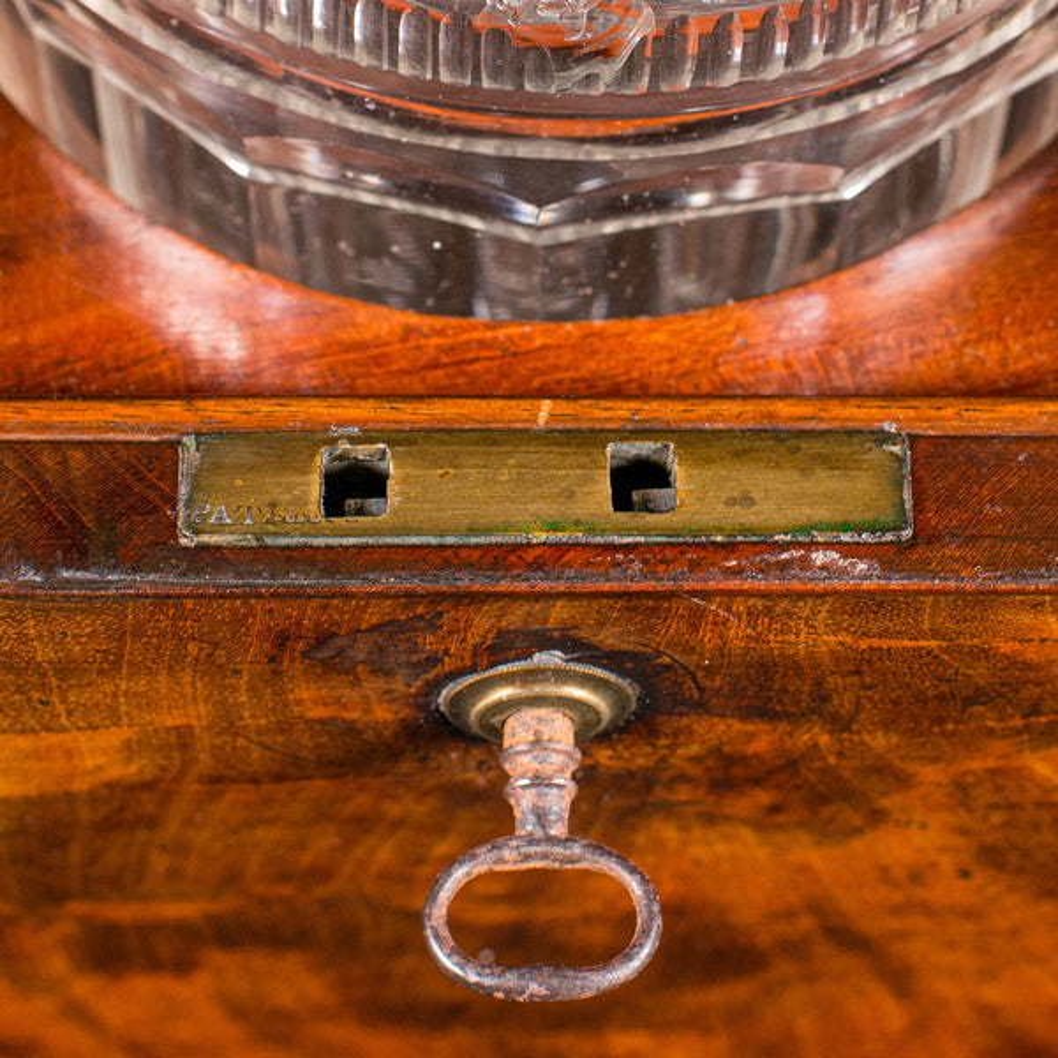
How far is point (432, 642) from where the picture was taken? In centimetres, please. About 17.8 cm
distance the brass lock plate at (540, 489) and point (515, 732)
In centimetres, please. About 3.0 cm
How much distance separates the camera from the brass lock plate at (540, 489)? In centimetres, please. About 16.9 cm
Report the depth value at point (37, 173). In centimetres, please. About 18.7 cm
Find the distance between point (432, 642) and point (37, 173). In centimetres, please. About 5.9 cm
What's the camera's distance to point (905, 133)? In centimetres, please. About 17.9 cm
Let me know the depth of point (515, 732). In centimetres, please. About 18.8 cm
